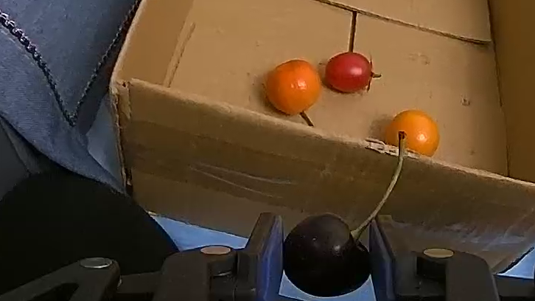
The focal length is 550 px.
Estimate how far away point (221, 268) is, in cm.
10.1
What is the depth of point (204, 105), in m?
0.26
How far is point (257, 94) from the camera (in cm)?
39.5
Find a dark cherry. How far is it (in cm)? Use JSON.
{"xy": [326, 255], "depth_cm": 13.0}
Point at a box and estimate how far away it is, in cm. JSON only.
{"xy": [345, 185], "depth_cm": 29.9}
